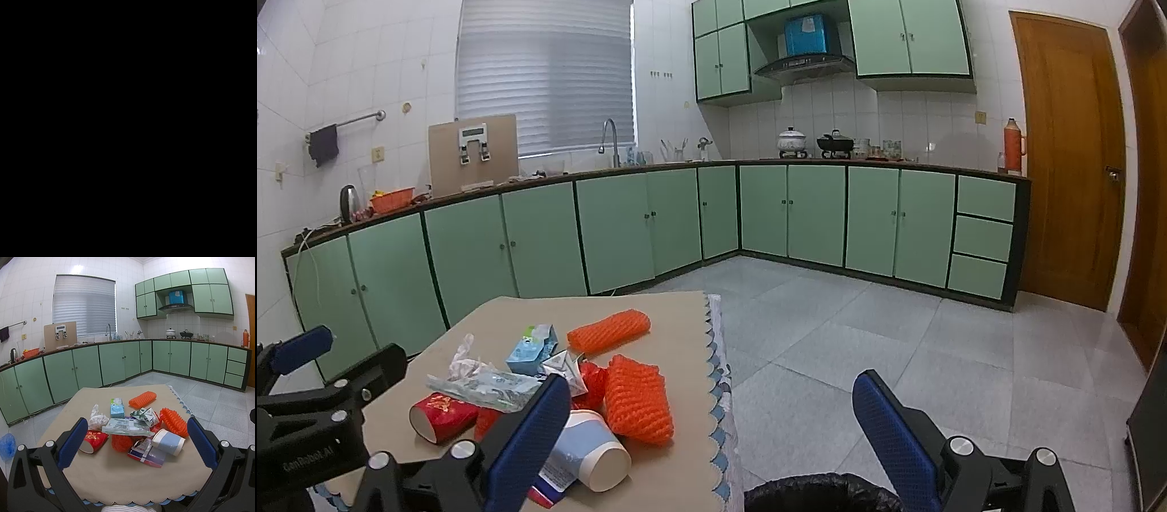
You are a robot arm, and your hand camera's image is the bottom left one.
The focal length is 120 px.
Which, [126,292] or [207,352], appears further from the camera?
[126,292]

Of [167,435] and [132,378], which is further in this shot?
[132,378]

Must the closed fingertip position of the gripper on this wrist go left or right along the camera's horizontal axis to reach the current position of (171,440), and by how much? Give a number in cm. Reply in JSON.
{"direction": "right", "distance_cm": 9.3}

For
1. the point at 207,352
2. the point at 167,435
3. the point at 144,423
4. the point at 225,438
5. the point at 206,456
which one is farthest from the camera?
the point at 207,352

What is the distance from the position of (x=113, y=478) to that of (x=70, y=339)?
187.5cm

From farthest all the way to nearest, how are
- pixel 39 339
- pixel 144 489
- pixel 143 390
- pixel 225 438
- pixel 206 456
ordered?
pixel 39 339 > pixel 225 438 > pixel 143 390 > pixel 144 489 > pixel 206 456

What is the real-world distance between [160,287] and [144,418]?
2.904 m

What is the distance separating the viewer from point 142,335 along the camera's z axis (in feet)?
9.970

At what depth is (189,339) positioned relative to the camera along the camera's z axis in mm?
2024

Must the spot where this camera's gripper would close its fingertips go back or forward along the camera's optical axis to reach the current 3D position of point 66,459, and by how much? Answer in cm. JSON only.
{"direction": "back", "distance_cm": 6.4}

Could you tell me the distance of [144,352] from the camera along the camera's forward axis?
2495mm

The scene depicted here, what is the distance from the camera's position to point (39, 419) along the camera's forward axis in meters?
1.201

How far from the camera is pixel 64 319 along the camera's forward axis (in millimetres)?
1703

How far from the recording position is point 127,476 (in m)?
0.216

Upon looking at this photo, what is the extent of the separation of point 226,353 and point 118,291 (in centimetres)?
265.0

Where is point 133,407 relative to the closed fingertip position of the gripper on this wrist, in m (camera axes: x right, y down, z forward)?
(0.014, 0.060, 0.366)

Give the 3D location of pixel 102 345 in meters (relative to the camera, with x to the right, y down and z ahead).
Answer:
(-0.391, -0.607, 1.809)

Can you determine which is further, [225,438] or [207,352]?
[207,352]

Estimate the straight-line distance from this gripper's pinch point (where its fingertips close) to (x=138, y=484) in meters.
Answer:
0.192

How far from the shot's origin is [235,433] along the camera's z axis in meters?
0.716

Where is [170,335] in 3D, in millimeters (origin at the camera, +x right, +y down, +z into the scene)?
(932, -1090, 2403)

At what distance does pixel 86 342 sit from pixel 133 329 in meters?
1.525

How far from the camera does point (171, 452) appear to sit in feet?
0.794

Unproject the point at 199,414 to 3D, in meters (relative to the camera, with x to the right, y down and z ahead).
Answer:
(0.792, 0.327, 1.127)

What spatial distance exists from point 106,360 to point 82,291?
60.44 inches

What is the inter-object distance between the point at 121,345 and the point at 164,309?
132.7 cm

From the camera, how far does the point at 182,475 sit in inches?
7.64
